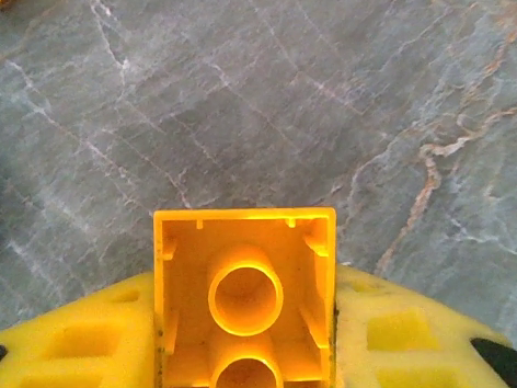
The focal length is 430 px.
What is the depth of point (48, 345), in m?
0.067
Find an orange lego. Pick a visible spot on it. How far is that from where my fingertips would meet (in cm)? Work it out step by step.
Where the fingertips would meet: at (249, 292), depth ≈ 9.4 cm
Orange lego: at (245, 276), depth ≈ 8.3 cm
Ahead = object depth - fingertip depth = 8.3 - 9.4 = -1.1 cm
Right of the fingertips ≈ -0.1 cm
Down from the fingertips ≈ -0.7 cm
Distance = sqrt(ahead^2 + right^2 + down^2) = sqrt((-1.1)^2 + (-0.1)^2 + (-0.7)^2) = 1.3 cm
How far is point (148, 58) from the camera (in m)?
0.103
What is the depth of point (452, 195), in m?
0.113
